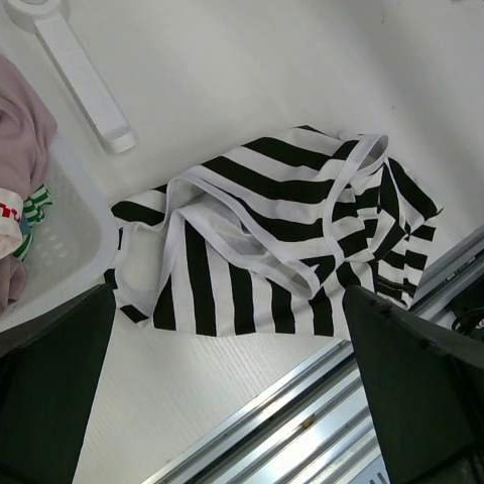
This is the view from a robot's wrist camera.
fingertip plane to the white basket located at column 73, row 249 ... 15.9 centimeters
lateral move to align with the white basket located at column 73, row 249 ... Left by 15.8 centimeters
